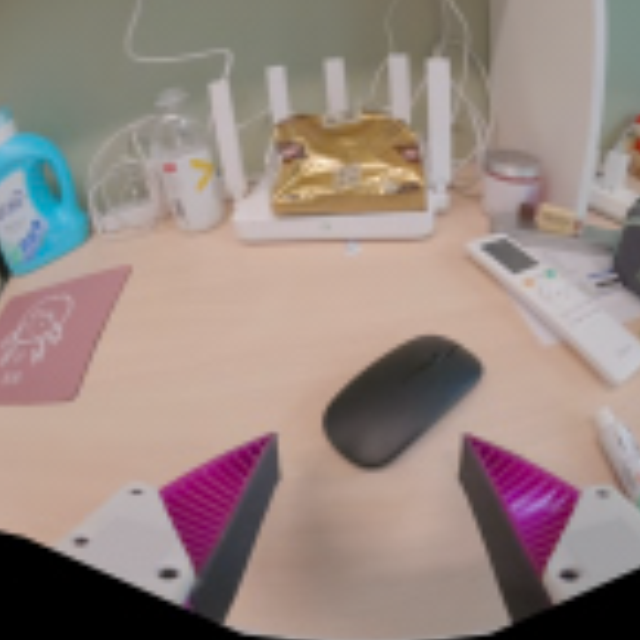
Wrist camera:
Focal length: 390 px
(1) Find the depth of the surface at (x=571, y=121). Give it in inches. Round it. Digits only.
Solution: 12
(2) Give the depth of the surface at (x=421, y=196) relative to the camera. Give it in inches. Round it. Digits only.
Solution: 14
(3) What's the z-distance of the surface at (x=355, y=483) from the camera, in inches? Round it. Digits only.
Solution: 8
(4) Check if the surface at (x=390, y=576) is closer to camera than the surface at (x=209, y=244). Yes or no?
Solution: yes
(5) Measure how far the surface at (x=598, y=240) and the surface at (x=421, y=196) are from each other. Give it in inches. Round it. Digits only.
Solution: 8
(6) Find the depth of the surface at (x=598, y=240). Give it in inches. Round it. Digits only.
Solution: 13
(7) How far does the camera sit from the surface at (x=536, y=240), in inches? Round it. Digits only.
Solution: 14
